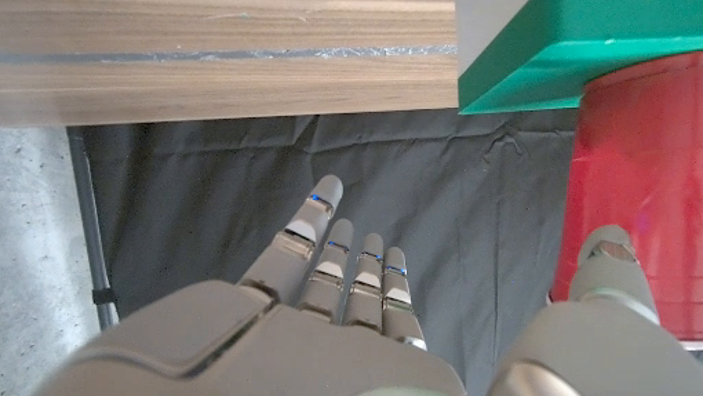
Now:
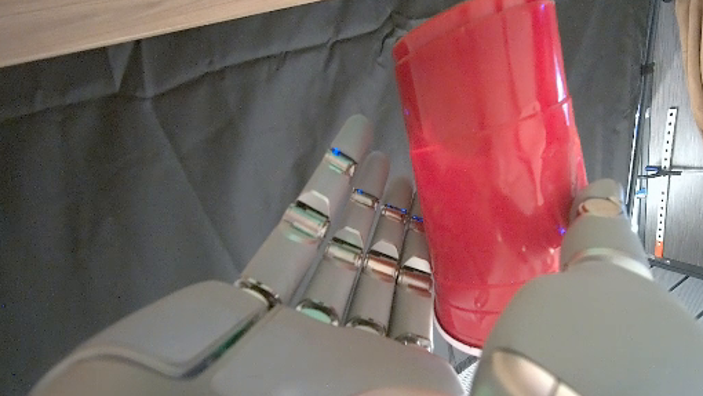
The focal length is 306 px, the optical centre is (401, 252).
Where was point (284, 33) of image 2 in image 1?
[417, 126]
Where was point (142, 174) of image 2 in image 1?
[287, 204]
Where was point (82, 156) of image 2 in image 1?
[255, 183]
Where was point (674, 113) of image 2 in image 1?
out of view
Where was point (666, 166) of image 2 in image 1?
out of view
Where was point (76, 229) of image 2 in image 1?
[232, 232]
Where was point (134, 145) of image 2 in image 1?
[290, 183]
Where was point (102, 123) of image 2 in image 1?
[276, 164]
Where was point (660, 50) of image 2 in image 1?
out of view
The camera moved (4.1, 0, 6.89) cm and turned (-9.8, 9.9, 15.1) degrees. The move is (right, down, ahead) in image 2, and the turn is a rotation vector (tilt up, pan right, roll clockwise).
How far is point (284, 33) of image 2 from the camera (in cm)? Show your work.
Match in image 1: (417, 126)
Lens distortion: small, but non-square pixels can throw off triangulation
Depth by eye ≈ 47.1 cm
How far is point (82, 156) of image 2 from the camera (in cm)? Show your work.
Match in image 1: (255, 183)
Lens distortion: small, but non-square pixels can throw off triangulation
Depth by eye ≈ 40.8 cm
